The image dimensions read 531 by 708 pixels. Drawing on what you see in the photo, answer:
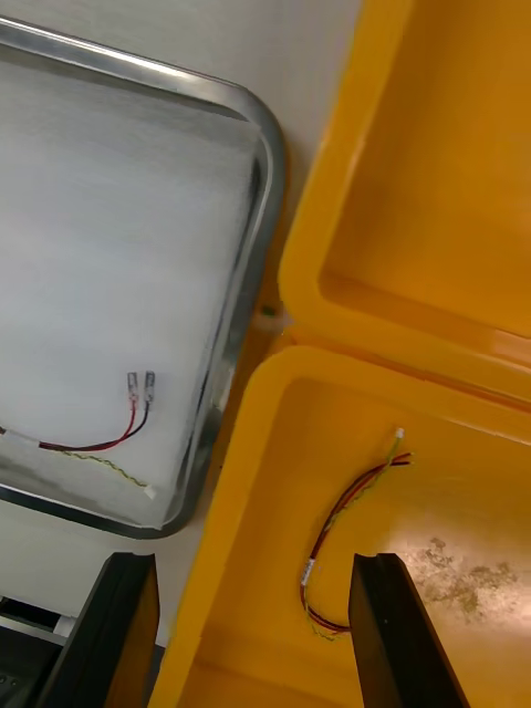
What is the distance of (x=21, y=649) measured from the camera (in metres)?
0.34

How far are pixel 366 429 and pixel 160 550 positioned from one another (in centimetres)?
17.1

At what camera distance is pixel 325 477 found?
0.28 meters

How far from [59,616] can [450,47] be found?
1.493 ft

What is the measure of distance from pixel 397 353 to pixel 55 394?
0.681 feet

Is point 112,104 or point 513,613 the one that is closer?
point 112,104

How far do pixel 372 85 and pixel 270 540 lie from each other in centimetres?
26.4

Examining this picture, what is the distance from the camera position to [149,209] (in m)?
0.24

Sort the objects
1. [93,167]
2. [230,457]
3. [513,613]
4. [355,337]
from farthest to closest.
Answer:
1. [513,613]
2. [93,167]
3. [230,457]
4. [355,337]

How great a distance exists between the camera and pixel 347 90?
0.507 feet

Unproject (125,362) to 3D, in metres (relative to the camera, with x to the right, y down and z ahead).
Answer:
(-0.078, 0.005, 0.262)

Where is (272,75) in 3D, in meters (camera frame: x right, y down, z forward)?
(0.008, -0.139, 0.217)

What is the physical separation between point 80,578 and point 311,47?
1.232ft

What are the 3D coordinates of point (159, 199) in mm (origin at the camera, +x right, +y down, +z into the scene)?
(-52, -83, 234)

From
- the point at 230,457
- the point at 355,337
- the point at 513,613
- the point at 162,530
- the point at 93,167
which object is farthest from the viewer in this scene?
the point at 513,613

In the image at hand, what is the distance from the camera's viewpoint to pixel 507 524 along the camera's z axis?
27.3 cm

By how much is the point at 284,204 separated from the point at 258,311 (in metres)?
0.06

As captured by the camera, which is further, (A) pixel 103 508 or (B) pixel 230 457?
(A) pixel 103 508

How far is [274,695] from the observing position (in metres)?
0.33

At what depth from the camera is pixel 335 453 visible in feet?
0.89

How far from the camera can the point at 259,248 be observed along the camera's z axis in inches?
8.40

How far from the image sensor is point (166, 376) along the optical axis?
0.860 ft

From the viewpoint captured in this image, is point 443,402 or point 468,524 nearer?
point 443,402
